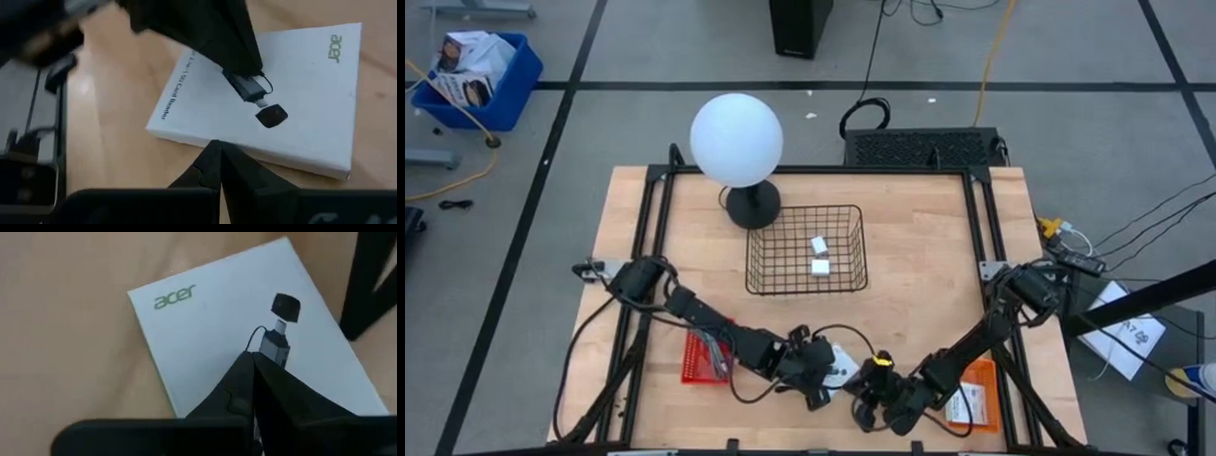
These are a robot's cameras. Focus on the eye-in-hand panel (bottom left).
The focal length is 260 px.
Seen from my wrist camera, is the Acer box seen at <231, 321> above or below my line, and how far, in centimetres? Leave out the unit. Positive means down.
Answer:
-1.9
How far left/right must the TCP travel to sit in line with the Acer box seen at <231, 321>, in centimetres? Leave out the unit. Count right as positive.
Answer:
-0.8
